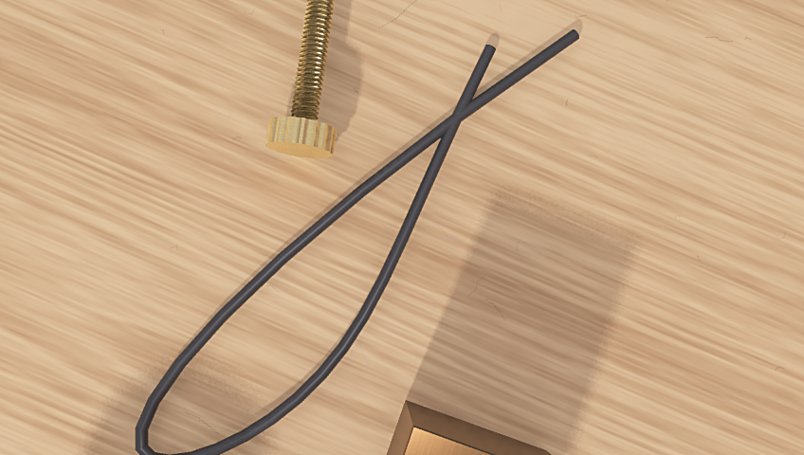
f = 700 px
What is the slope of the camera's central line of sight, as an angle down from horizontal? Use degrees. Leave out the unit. 83
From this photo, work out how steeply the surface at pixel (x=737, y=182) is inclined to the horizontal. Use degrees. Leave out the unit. 0
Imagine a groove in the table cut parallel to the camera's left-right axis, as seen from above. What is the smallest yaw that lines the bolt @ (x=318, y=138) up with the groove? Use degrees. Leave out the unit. 83
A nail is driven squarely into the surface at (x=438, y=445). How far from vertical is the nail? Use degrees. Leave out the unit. 0
